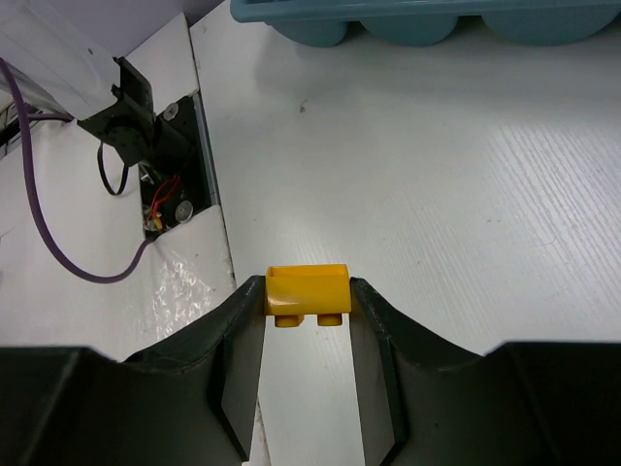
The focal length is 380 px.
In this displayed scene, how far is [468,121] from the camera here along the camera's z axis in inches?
14.01

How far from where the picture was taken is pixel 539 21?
1.004 feet

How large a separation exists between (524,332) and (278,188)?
277 mm

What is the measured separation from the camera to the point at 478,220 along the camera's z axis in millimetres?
325

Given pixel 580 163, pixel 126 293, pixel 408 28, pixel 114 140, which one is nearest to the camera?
pixel 580 163

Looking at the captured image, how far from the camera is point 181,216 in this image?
0.490m

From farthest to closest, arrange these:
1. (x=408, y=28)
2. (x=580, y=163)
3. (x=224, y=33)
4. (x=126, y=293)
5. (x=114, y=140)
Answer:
(x=224, y=33) → (x=126, y=293) → (x=114, y=140) → (x=408, y=28) → (x=580, y=163)

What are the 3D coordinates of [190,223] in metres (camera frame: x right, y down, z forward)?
(-0.148, -0.010, 0.485)

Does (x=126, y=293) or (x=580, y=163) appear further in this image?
(x=126, y=293)

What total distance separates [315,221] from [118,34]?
0.520 m

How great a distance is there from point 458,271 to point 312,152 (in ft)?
0.665

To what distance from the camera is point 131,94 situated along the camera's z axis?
404mm

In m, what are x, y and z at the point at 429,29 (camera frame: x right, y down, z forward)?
(0.118, -0.195, 0.366)

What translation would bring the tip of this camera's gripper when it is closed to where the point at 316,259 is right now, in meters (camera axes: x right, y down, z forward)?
(0.010, 0.008, 0.239)

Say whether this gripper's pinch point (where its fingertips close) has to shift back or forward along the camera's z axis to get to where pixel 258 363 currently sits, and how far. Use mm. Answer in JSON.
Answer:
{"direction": "back", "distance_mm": 23}

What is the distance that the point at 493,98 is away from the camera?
35.1 centimetres

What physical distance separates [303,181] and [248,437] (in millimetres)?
337

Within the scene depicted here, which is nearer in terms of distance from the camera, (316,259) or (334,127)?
(316,259)

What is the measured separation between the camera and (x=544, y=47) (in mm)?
342

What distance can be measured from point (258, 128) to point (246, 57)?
127mm

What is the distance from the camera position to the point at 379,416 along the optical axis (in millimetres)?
76

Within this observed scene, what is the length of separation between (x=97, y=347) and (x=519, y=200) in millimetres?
523

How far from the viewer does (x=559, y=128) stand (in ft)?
1.038

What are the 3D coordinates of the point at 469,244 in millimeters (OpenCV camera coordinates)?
(137, 11, 324)

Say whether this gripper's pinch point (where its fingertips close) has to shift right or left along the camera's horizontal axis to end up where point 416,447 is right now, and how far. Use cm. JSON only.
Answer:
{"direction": "right", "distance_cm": 1.7}

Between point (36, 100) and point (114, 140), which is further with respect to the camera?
point (36, 100)

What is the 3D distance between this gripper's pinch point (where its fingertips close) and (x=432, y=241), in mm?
220
